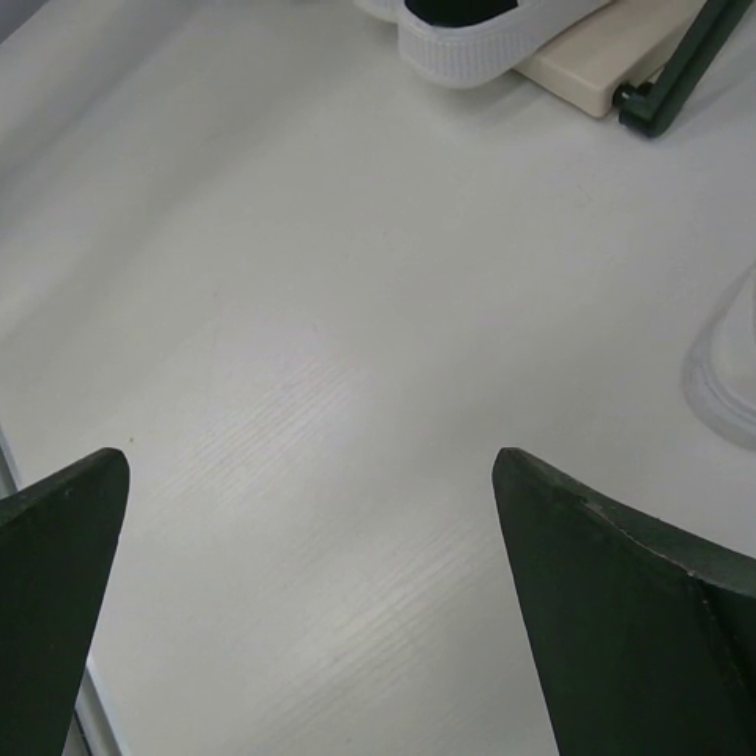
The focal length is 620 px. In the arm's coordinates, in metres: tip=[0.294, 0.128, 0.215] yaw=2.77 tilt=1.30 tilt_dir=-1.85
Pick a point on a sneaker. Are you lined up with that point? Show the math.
Sneaker: at (462, 43)
Spot straight below the gripper: (434, 568)
Gap right in the picture ≈ 0.048 m
Gap up in the picture ≈ 0.283 m
Picture right, in the arm's axes = (cos(yaw), sin(yaw)) = (cos(2.77), sin(2.77)) = (-0.932, 0.363)
Picture up, in the arm's axes = (-sin(yaw), cos(yaw)) = (-0.363, -0.932)
Move = gap right × picture right + gap up × picture up = 0.048 × (-0.932, 0.363) + 0.283 × (-0.363, -0.932) = (-0.147, -0.246) m
New position = tip + move = (0.294, 0.128) + (-0.147, -0.246) = (0.147, -0.118) m
Length of the move = √((-0.147)² + (-0.246)²) = 0.287 m
Lined up (within 0.02 m)? 0.287 ≥ 0.02, so no
